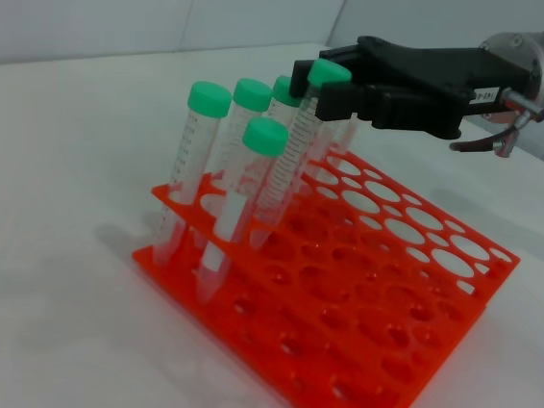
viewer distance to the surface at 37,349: 27.4 cm.
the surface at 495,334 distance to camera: 43.5 cm.
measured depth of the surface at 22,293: 29.9 cm.
